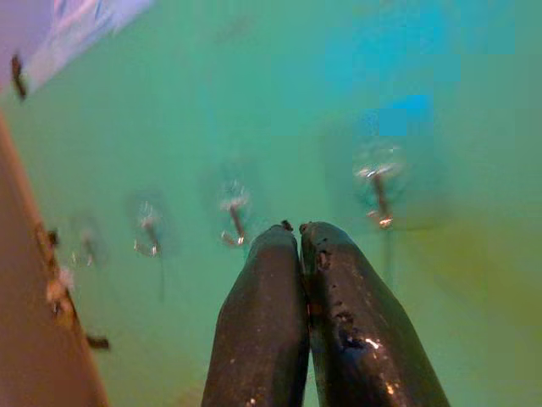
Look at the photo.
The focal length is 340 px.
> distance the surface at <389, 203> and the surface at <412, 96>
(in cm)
About 4.9cm.
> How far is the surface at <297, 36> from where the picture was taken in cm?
About 17.4cm.
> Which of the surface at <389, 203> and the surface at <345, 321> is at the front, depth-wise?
The surface at <345, 321>.
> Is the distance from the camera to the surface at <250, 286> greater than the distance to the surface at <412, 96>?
Nope.
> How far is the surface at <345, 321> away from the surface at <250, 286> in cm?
About 1.9cm.
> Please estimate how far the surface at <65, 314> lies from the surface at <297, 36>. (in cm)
About 40.9cm.
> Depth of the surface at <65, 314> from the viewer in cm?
About 40.5cm.
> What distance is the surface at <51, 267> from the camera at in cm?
About 39.0cm.
